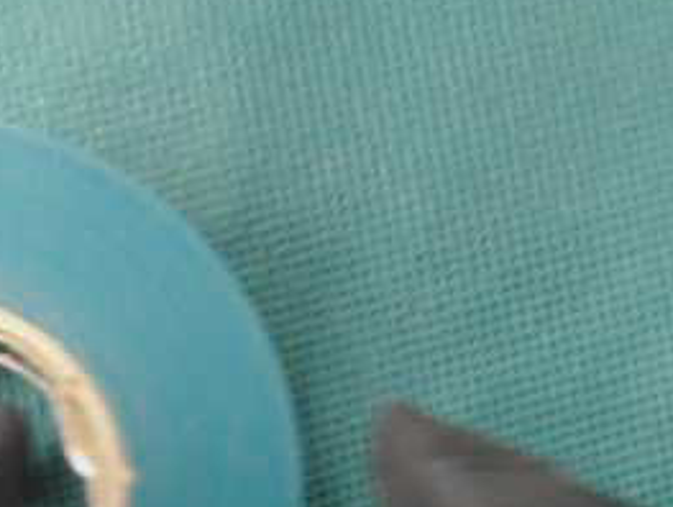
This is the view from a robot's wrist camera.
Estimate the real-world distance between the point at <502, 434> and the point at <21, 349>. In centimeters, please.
5.6 cm
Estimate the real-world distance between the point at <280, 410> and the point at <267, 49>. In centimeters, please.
4.3 cm
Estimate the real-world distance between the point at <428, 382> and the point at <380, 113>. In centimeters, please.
3.0 cm
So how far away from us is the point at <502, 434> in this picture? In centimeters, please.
18.3 cm
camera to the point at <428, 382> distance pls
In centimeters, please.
18.2 cm
